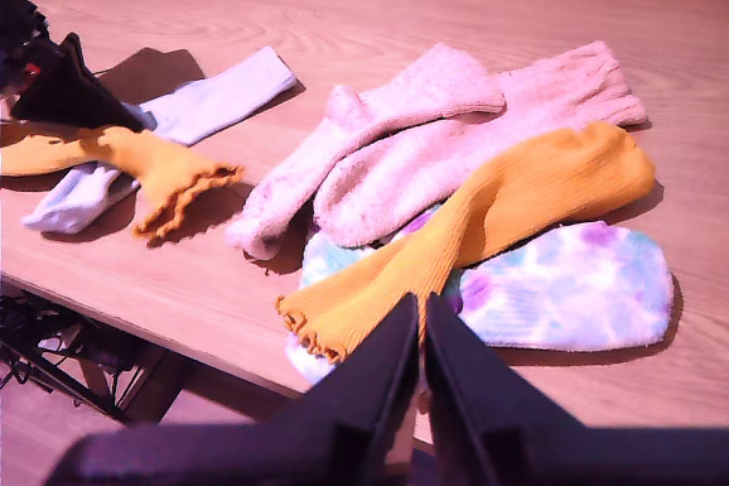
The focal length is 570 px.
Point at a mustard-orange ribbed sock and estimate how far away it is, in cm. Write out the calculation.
Position in the image: (561, 174)
Edge pixels: (304, 343), (631, 137)
Apparent size = √((631 - 304)² + (343 - 137)²) = 386 px
Real size ≈ 21.6 cm
Distance = focal length × real size / apparent size = 570 × 21.6 / 386 = 31.9 cm
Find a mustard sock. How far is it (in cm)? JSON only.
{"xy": [172, 173], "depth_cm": 38.3}
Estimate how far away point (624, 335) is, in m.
0.265
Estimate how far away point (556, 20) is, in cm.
47.8
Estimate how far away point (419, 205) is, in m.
0.340
